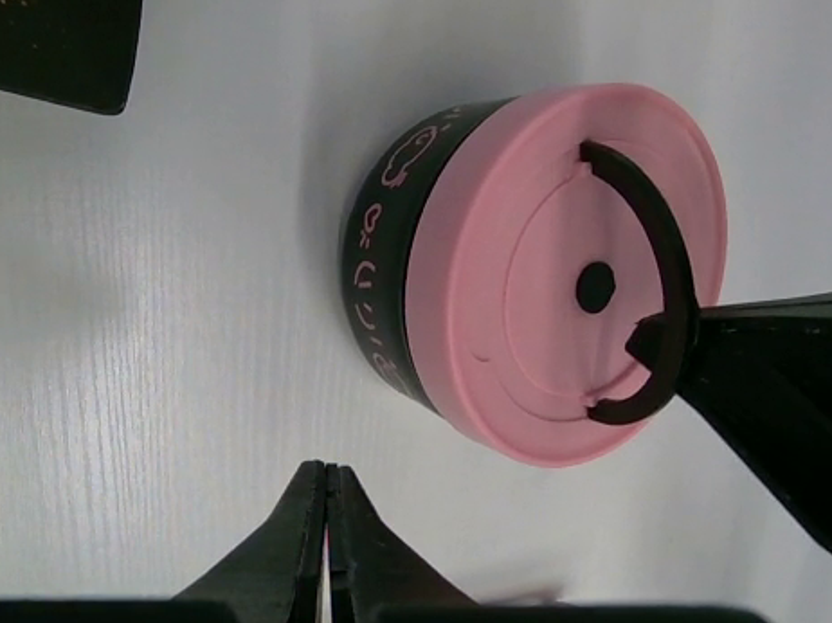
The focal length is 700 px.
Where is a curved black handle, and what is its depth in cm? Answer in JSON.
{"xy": [607, 161], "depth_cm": 20.2}
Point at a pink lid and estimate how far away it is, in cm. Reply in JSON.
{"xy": [514, 362], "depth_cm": 21.6}
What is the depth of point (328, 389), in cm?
27.4
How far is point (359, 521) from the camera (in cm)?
10.8
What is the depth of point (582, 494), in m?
0.365
